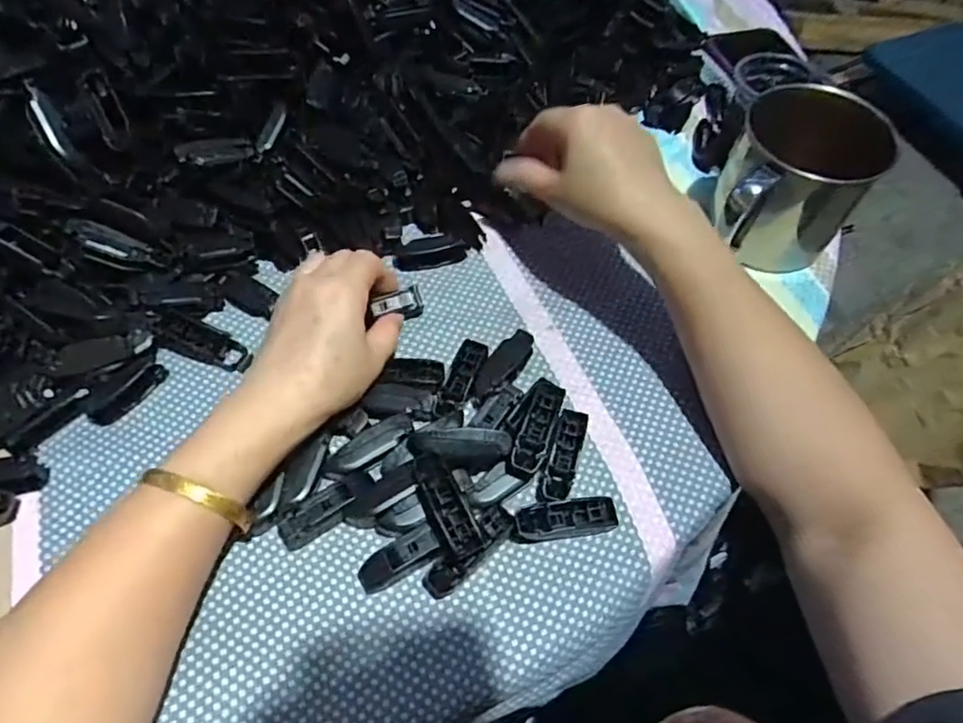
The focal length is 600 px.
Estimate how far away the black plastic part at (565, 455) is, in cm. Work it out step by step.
Edges: (576, 411), (550, 502)
Physical span ≈ 5.5 cm
Span in the image = sqrt((576 - 550)^2 + (502 - 411)^2) = 95 px
Distance = focal length * physical span / span in the image = 600 * 5.5 / 95 = 34.7 cm
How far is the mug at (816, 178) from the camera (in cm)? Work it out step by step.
Edges: (866, 101), (736, 259)
Physical span ≈ 13.7 cm
Span in the image = sqrt((866 - 736)^2 + (259 - 101)^2) = 205 px
Distance = focal length * physical span / span in the image = 600 * 13.7 / 205 = 40.1 cm
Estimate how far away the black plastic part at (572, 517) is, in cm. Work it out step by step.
Edges: (514, 527), (616, 512)
Physical span ≈ 5.6 cm
Span in the image = sqrt((616 - 514)^2 + (527 - 512)^2) = 103 px
Distance = focal length * physical span / span in the image = 600 * 5.6 / 103 = 32.6 cm
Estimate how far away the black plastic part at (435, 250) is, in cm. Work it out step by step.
Edges: (393, 260), (467, 247)
Physical span ≈ 5.4 cm
Span in the image = sqrt((467 - 393)^2 + (260 - 247)^2) = 75 px
Distance = focal length * physical span / span in the image = 600 * 5.4 / 75 = 43.2 cm
